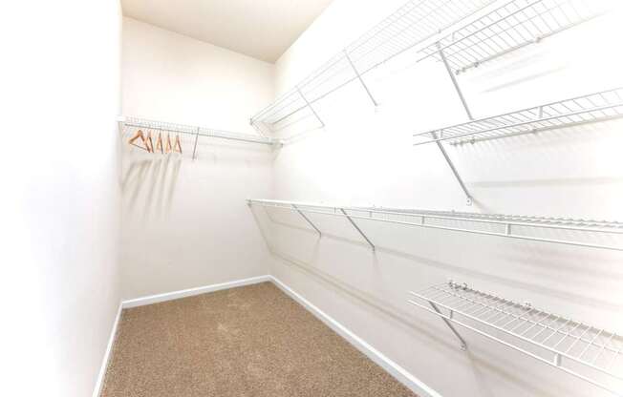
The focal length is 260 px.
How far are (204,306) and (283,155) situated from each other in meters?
1.66

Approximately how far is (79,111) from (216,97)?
180 centimetres

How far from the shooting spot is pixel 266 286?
2.92 meters

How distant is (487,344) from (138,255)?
269 cm

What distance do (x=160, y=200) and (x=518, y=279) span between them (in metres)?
2.70

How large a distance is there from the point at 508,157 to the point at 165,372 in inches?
84.6

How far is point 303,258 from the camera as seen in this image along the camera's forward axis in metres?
2.48

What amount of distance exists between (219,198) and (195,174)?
33 centimetres

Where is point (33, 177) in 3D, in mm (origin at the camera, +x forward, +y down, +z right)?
(663, -54, -702)

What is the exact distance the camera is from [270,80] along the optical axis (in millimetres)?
3031

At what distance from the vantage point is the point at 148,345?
72.4 inches

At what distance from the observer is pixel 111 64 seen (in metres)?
1.71

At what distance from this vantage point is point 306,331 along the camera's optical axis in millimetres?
2045

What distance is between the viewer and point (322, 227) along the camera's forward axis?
2.19 meters

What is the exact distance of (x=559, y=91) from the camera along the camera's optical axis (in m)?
0.96

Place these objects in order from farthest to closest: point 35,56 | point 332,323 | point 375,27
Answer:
point 332,323, point 375,27, point 35,56

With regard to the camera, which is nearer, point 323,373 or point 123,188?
point 323,373

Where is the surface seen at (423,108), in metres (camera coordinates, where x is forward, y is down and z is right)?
(1.38, -0.47, 0.59)

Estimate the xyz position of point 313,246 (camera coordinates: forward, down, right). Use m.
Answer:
(2.32, 0.43, 0.02)

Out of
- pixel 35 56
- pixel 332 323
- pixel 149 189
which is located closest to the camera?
pixel 35 56

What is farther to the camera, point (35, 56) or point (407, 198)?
point (407, 198)

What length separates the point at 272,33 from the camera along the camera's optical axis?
2.46m

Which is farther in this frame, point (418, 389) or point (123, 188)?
point (123, 188)
